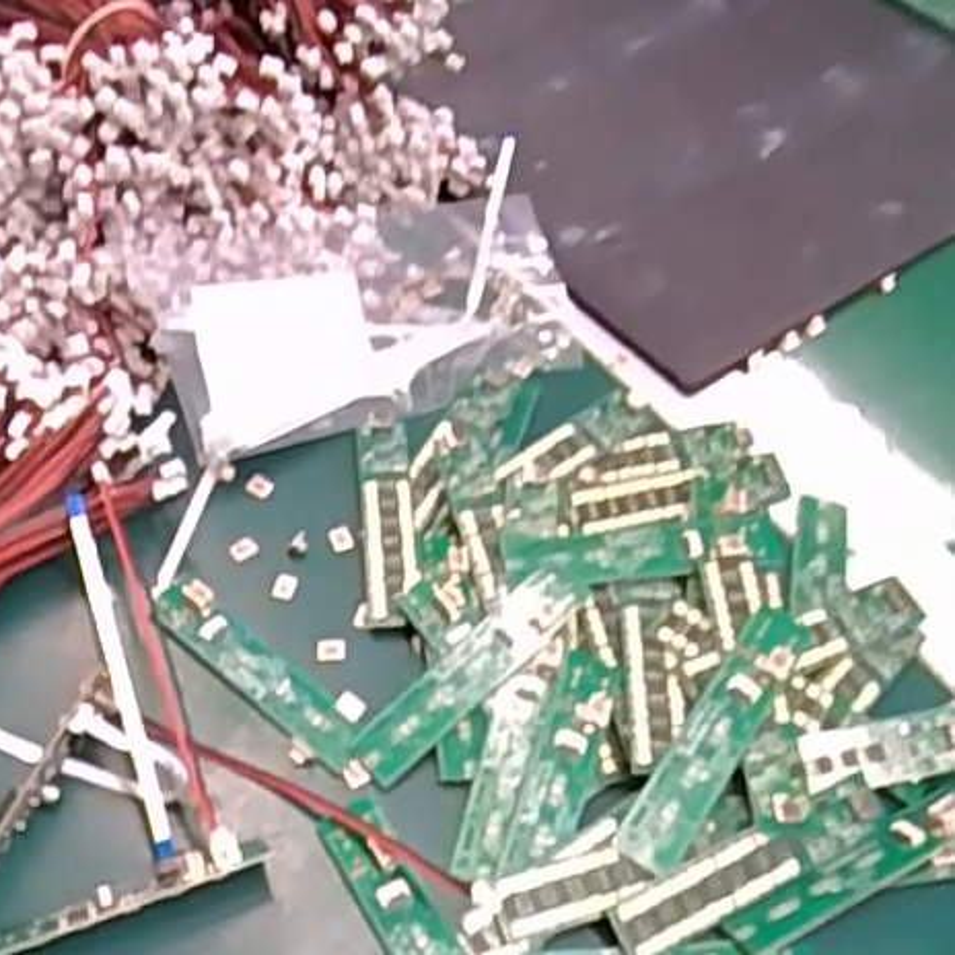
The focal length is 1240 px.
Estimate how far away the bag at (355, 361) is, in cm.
46.5
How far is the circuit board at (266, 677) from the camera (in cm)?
37.8
